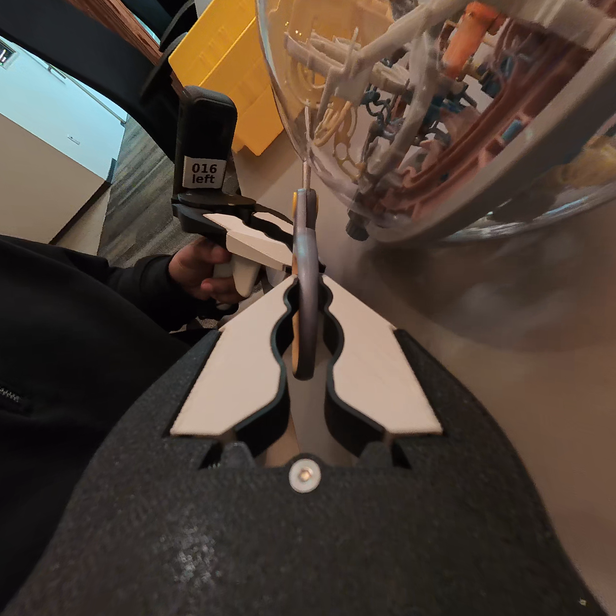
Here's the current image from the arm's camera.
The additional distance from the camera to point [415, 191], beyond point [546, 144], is 36 mm.
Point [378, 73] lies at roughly 90 mm from the camera.
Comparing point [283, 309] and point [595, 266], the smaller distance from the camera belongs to point [283, 309].
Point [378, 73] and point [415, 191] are 43 mm apart.
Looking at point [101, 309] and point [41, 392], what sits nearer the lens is point [41, 392].
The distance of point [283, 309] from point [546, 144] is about 95 mm.
